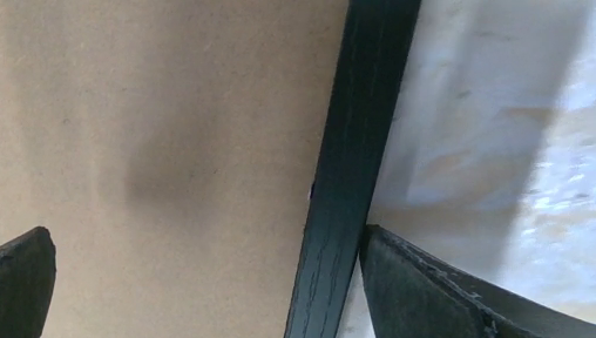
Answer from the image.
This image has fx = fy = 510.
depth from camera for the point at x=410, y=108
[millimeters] 138 mm
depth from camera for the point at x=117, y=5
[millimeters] 143 mm
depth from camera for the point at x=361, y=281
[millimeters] 163 mm
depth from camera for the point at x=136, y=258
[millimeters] 182 mm
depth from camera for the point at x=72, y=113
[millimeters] 162 mm
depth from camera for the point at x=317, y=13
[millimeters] 132 mm
